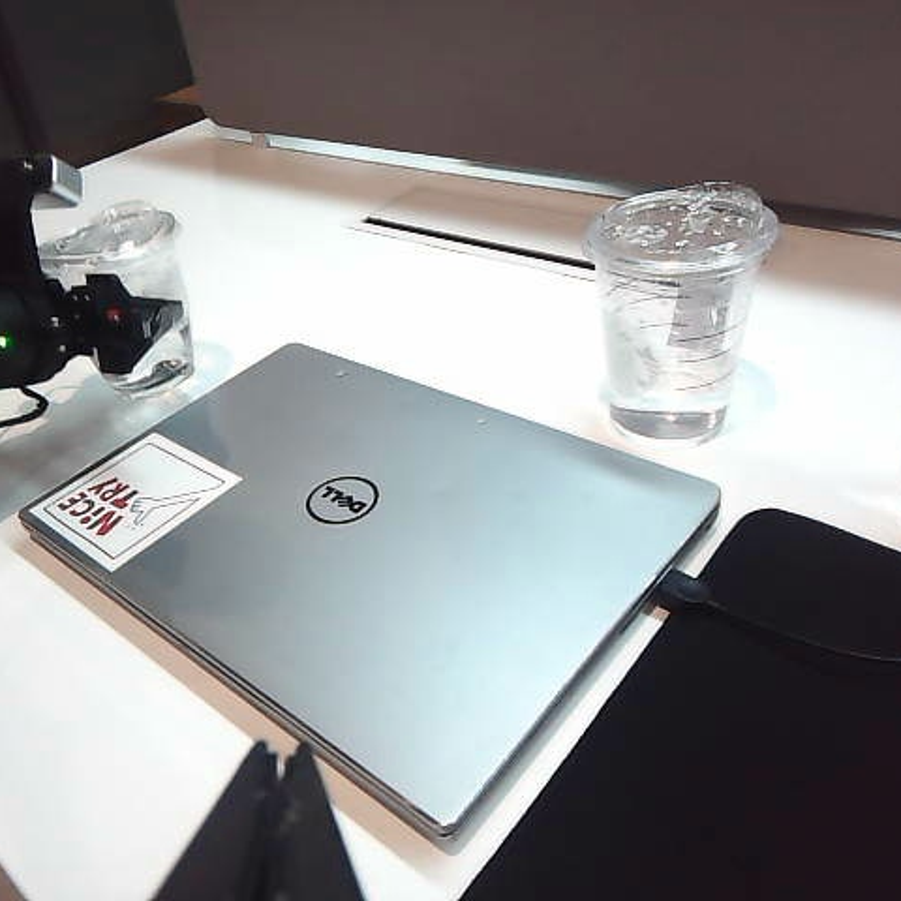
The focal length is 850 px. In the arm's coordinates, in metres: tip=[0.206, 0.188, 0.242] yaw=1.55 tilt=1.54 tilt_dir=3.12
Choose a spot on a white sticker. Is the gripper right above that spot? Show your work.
White sticker: at (130, 505)
Going straight down, the gripper lands: below the image
Gap right in the image: about -0.157 m
Gap up in the image: about 0.330 m
Image right, in the arm's axes = (cos(yaw), sin(yaw)) = (cos(1.55), sin(1.55)) = (0.021, 1.000)
Image up, in the arm's axes = (-sin(yaw), cos(yaw)) = (-1.000, 0.021)
Move = gap right * image right + gap up * image up = -0.157 * (0.021, 1.000) + 0.330 * (-1.000, 0.021) = (-0.333, -0.150) m
Target = tip + move = (0.206, 0.188) + (-0.333, -0.150) = (-0.127, 0.038) m
Distance to move = sqrt((-0.333)^2 + (-0.150)^2) = 0.365 m
Lined up (within 0.02 m)? 0.365 >= 0.02, so no
